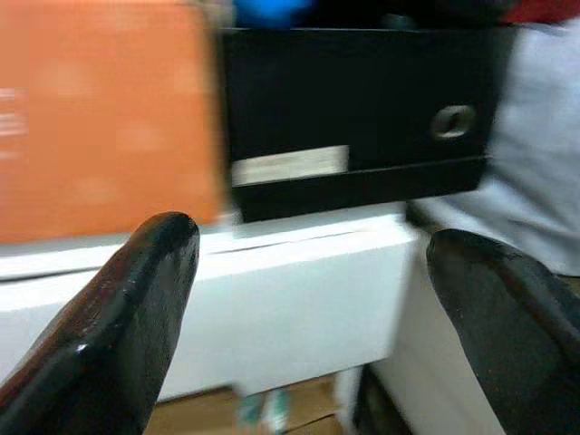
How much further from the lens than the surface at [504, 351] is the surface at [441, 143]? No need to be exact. about 19 cm
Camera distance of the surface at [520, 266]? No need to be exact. about 7 cm
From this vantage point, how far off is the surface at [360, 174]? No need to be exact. about 25 cm
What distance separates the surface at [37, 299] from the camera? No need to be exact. about 24 cm
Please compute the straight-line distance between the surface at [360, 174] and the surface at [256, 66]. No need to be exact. about 10 cm
